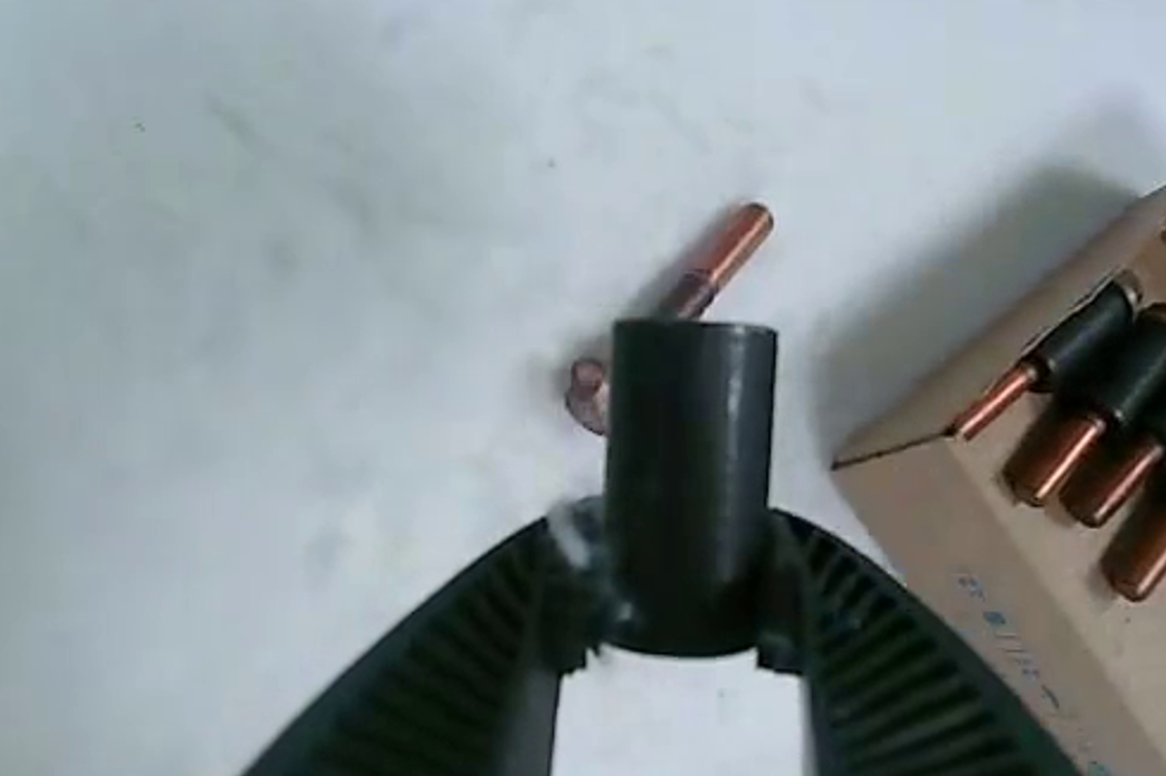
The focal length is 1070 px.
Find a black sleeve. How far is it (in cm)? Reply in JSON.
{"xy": [686, 453], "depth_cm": 12.1}
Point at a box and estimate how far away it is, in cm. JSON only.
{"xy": [1002, 524], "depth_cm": 21.7}
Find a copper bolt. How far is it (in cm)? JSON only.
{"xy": [686, 289], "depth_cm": 25.4}
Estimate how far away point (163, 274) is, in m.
0.223
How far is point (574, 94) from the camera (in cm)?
26.4
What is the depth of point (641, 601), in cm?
12.1
